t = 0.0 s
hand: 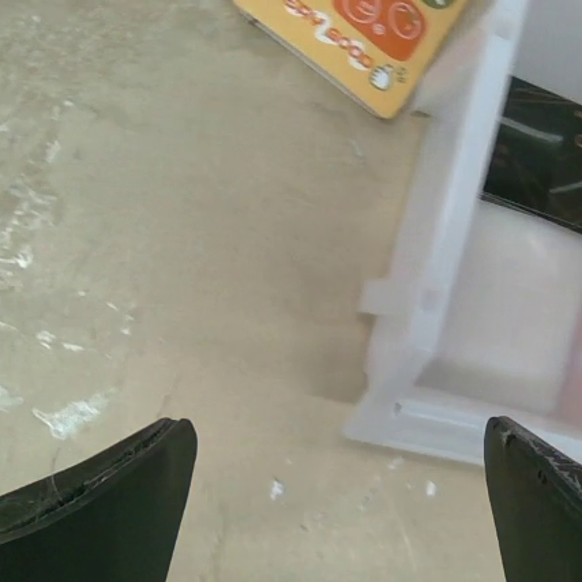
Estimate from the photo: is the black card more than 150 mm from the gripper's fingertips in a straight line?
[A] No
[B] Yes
B
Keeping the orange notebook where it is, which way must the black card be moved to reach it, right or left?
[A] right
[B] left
B
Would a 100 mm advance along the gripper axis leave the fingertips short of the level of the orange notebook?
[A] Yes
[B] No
A
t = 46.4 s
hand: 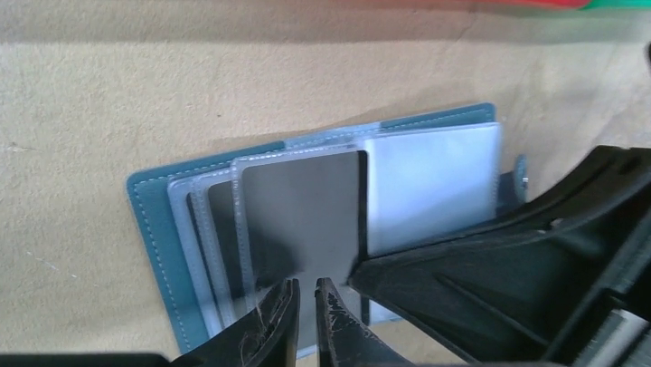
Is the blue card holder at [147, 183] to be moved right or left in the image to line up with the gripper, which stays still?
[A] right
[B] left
A
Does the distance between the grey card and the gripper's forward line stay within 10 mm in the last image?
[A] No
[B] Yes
A
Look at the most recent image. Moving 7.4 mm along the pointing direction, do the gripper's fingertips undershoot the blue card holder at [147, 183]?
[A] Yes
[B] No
A
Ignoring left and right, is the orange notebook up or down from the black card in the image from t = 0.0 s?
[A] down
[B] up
B
